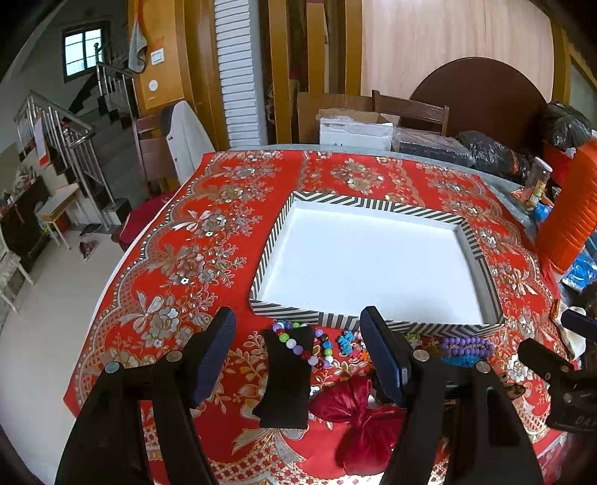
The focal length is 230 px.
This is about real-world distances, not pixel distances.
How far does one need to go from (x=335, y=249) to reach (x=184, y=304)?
232 mm

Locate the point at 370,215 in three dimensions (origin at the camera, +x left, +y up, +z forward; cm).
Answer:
(-12.7, 6.4, 39.1)

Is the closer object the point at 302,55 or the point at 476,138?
the point at 476,138

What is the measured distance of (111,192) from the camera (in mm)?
1618

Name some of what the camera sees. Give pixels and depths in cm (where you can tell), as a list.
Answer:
- striped box lid (278,230): 33.8 cm
- multicoloured bead bracelet (297,348)
- red bow (358,414): 16.8 cm
- black stand (287,384): 18.9 cm
- orange ribbed jug (567,208)

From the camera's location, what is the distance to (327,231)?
1.217 ft

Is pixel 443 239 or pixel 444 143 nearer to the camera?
pixel 443 239

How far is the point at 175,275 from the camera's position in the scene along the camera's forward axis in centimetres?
31.6

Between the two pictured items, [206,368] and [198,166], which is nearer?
[206,368]

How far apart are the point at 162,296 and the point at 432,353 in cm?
36.6

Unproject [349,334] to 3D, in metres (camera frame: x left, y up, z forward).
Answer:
(-0.057, -0.093, 0.242)

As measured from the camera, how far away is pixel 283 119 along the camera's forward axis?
3.399 feet

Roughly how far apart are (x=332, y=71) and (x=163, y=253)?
1.135m

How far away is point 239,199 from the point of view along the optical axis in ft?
1.495

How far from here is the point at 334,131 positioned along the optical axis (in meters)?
0.698

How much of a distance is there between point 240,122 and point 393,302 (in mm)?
1171

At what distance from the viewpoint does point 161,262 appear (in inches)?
13.17

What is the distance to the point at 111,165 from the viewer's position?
1.639m
